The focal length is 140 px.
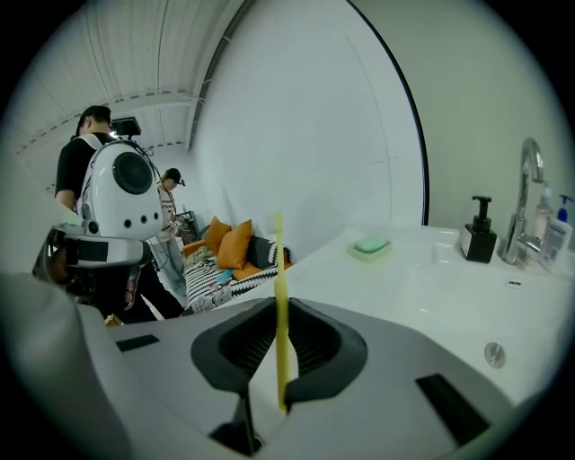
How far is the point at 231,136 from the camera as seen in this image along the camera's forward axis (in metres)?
0.960

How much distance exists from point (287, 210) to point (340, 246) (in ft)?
1.297

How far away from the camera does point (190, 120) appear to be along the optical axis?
69.76 inches

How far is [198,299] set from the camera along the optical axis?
1.786 ft

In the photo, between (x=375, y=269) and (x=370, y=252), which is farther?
(x=370, y=252)

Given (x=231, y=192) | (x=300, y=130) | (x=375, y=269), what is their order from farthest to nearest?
(x=231, y=192) > (x=300, y=130) > (x=375, y=269)

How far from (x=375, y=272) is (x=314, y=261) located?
0.461 ft

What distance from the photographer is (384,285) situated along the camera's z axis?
21.6 cm

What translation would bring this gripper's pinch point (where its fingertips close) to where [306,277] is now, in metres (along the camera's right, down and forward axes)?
(0.055, 0.040, 0.165)

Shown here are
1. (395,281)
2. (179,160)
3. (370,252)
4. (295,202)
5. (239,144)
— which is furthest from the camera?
(179,160)

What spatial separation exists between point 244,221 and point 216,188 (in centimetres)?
83.0

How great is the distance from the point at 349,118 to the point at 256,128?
0.585m

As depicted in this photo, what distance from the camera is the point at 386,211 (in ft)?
1.187

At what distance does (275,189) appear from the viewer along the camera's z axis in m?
0.742

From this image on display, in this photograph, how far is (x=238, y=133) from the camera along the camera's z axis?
2.844 feet

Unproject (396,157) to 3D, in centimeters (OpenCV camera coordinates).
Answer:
(31.9, -21.2, 28.9)

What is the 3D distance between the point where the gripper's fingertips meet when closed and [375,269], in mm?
266

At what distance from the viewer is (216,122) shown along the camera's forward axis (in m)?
1.144

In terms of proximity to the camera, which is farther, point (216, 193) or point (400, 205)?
point (216, 193)

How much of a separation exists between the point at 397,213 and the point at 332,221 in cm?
24.0

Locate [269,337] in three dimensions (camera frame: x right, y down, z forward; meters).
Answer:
(-0.012, 0.082, 0.091)

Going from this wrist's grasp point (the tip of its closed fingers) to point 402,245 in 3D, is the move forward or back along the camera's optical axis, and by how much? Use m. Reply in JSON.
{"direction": "forward", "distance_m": 0.196}

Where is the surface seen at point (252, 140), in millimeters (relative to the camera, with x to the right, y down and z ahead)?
(-205, -593, 766)

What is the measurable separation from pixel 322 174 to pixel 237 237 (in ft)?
2.596

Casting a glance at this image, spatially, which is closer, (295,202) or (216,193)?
(295,202)

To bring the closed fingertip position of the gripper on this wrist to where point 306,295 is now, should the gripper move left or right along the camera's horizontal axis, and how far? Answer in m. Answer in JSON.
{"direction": "right", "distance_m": 0.047}

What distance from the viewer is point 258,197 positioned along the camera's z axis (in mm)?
899
